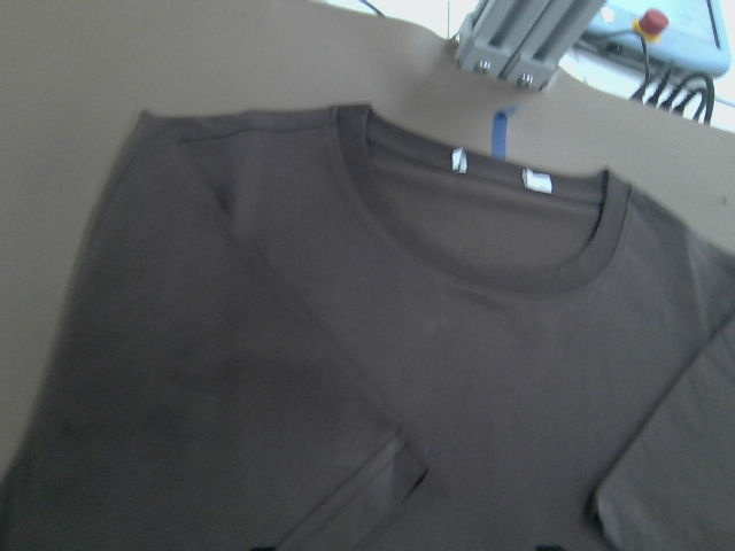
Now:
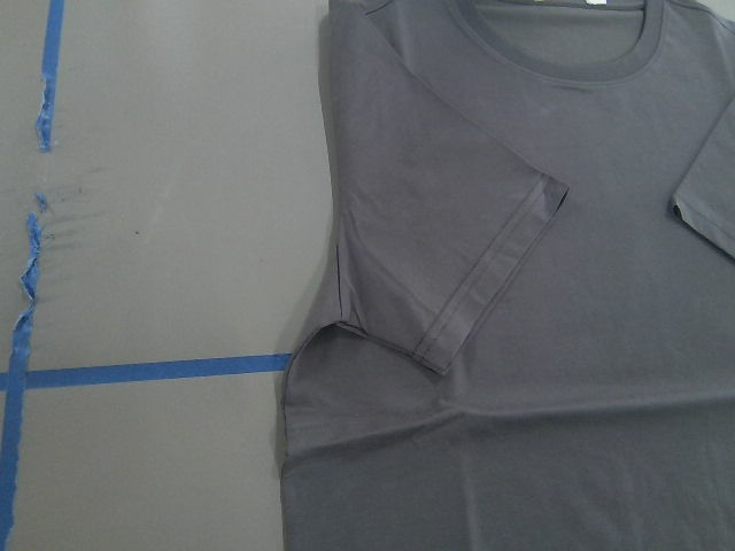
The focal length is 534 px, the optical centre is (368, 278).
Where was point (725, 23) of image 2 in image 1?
[703, 246]
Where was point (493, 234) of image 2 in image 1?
[286, 529]
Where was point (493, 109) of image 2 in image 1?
[351, 311]
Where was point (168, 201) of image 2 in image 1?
out of view
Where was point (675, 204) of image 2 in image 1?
[598, 508]
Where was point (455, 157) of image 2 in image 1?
[266, 380]
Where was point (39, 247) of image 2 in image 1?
out of view
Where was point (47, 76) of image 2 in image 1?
out of view
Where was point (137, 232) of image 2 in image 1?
out of view
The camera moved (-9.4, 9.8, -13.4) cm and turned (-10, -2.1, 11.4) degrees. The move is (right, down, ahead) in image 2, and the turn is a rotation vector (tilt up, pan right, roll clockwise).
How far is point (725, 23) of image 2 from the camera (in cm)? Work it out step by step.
In image 1: (703, 246)
Lens distortion: small
With the camera's turn undone = (703, 246) rotated by (10, 2.1, -11.4) degrees = (721, 76)
Shift in y = 76 - 23 = 53 px
Pixels from centre = 76 - 278 = -202 px
Depth = (focal length * move down - pixels from centre * move ahead) / shift = (534 * 9.8 - (-202) * (-13.4)) / 53 = (5233.2 - 2706.8) / 53 = 2526.4 / 53 = 47.7 cm
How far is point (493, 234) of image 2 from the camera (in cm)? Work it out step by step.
In image 1: (286, 529)
Lens distortion: small
With the camera's turn undone = (286, 529) rotated by (10, 2.1, -11.4) degrees = (349, 431)
Shift in y = 431 - 234 = 197 px
Pixels from centre = 431 - 278 = 153 px
Depth = (focal length * move down - pixels from centre * move ahead) / shift = (534 * 9.8 - 153 * (-13.4)) / 197 = (5233.2 - (-2050.2)) / 197 = 7283.4 / 197 = 37.0 cm
